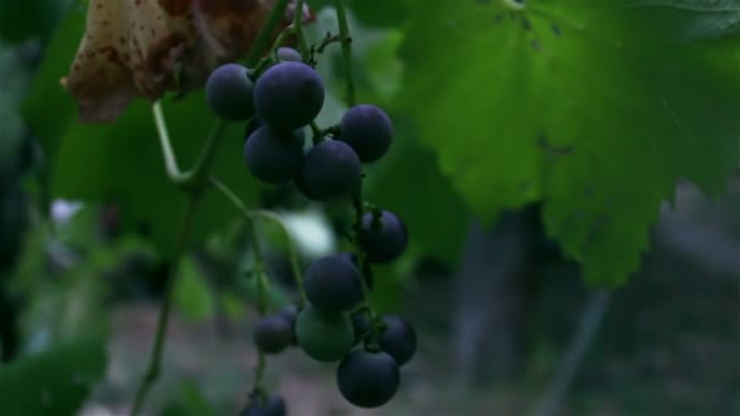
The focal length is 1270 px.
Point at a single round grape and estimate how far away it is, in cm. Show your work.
Pixel: (289, 95)
Endpoints: (259, 116), (318, 74)
Size in pixels = sqrt((318 - 259)^2 + (116 - 74)^2) = 72 px
Physical size: about 1.3 cm
Distance = focal length * physical size / size in pixels = 1270 * 1.3 / 72 = 22.9 cm
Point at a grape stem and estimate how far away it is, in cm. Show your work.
Pixel: (261, 264)
Endpoints: (224, 184), (263, 393)
Size in pixels = sqrt((263 - 224)^2 + (393 - 184)^2) = 213 px
Physical size: about 5.2 cm
Distance = focal length * physical size / size in pixels = 1270 * 5.2 / 213 = 31.0 cm
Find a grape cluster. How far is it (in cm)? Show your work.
Pixel: (323, 179)
Endpoints: (279, 51), (370, 405)
Size in pixels = sqrt((370 - 279)^2 + (405 - 51)^2) = 366 px
Physical size: about 7.2 cm
Distance = focal length * physical size / size in pixels = 1270 * 7.2 / 366 = 25.0 cm
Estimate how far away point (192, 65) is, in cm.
28.1
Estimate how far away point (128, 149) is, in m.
0.390
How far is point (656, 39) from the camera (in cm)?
28.6
